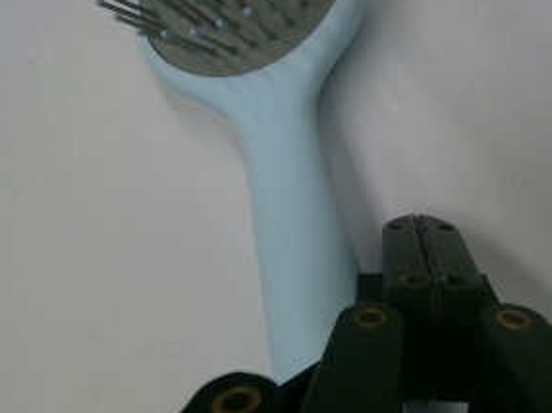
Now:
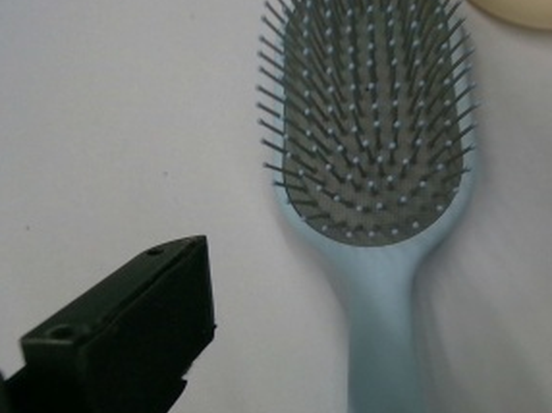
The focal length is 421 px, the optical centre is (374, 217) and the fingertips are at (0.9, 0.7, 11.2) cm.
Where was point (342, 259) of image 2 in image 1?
[219, 98]
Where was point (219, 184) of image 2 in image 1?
[87, 64]
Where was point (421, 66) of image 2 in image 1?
out of view
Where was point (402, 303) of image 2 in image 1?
[301, 129]
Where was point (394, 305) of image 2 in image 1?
[291, 133]
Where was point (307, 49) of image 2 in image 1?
out of view
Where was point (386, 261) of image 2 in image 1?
[271, 85]
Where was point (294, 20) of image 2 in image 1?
out of view
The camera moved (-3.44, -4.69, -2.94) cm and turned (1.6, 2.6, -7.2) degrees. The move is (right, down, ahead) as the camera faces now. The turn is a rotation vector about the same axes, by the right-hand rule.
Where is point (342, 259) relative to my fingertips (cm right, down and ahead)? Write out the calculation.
Same point in image 1: (219, 98)
Lens distortion: small
Corrected for the turn = (219, 98) rotated by (-1.6, -2.6, 7.2) degrees = (214, 89)
Shift in y = 89 - 259 = -170 px
Pixels from centre = 89 - 217 = -128 px
Depth = (focal length * move down - pixels from centre * move ahead) / shift = (421 * (-4.69) - (-128) * (-2.94)) / (-170) = (-1974.49 - 376.32) / (-170) = -2350.81 / (-170) = 13.8 cm
Right of the camera = (x - centre x) * depth / focal length = (342 - 374) * 13.8 / 421 = -1.0 cm
Down from the camera = (y - centre y) * depth / focal length = (259 - 217) * 13.8 / 421 = 1.4 cm
From the fingertips = (right, down, depth) - fingertips = (-1.0, 1.4, 13.8) - (0.9, 0.7, 11.2) = (-1.9, 0.7, 2.6) cm
Between the fingers? no
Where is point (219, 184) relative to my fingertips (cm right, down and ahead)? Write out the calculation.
Same point in image 1: (87, 64)
Lens distortion: small
Corrected for the turn = (87, 64) rotated by (-1.6, -2.6, 7.2) degrees = (83, 36)
Shift in y = 36 - 184 = -148 px
Pixels from centre = 36 - 217 = -181 px
Depth = (focal length * move down - pixels from centre * move ahead) / shift = (421 * (-4.69) - (-181) * (-2.94)) / (-148) = (-1974.49 - 532.14) / (-148) = -2506.63 / (-148) = 16.9 cm
Right of the camera = (x - centre x) * depth / focal length = (219 - 374) * 16.9 / 421 = -6.2 cm
Down from the camera = (y - centre y) * depth / focal length = (184 - 217) * 16.9 / 421 = -1.3 cm
From the fingertips = (right, down, depth) - fingertips = (-6.2, -1.3, 16.9) - (0.9, 0.7, 11.2) = (-7.1, -2.0, 5.7) cm
Between the fingers? no
